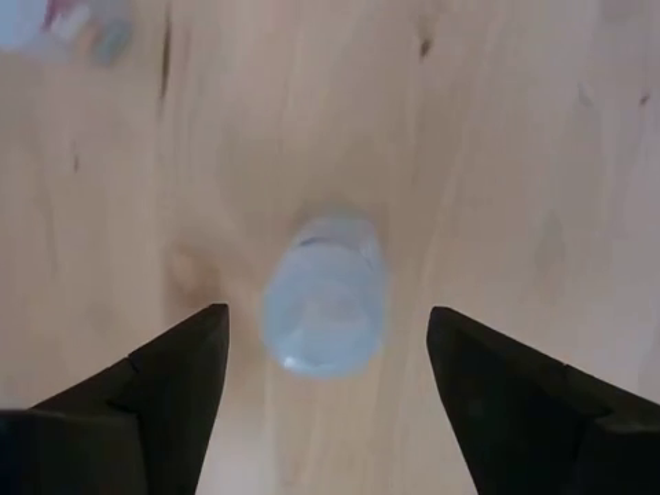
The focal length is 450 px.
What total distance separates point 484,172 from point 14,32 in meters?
0.147

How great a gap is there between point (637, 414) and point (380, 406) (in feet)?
0.450

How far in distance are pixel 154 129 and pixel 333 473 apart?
0.549 feet

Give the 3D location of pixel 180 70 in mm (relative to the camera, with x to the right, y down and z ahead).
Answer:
(-53, -63, 155)

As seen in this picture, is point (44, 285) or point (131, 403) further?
point (44, 285)

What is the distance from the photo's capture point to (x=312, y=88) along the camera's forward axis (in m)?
0.154

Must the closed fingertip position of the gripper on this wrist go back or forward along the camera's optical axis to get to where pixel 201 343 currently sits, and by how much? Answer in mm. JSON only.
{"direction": "back", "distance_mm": 29}

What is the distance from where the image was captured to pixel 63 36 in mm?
153

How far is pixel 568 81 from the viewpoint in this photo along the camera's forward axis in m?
0.150

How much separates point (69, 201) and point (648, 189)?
0.698ft

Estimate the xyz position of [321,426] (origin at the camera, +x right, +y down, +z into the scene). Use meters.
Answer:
(-0.004, 0.079, 0.196)

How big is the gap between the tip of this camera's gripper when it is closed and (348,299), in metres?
0.010

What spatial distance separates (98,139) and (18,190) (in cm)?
4.4

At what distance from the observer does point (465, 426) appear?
0.090m

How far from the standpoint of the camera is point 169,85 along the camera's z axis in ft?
0.513

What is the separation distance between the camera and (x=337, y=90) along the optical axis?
0.154m

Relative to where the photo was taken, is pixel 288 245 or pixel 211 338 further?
pixel 288 245

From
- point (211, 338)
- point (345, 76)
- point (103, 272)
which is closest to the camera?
point (211, 338)

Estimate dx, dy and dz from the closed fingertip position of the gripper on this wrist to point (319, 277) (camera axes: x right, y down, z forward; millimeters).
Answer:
(-3, -13, 6)

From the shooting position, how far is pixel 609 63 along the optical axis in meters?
0.148

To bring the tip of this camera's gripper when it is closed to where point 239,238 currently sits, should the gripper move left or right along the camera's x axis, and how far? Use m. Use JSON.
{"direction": "left", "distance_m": 0.036}

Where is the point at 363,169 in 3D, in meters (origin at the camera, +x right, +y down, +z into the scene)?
(0.012, -0.028, 0.162)

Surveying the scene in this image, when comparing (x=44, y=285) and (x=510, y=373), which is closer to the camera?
(x=510, y=373)

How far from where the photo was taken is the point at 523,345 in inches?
3.37

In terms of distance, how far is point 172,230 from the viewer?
6.80 inches

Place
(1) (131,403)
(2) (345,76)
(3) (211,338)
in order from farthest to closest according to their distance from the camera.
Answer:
(2) (345,76) > (3) (211,338) > (1) (131,403)

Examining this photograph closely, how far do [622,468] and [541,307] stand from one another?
0.126m
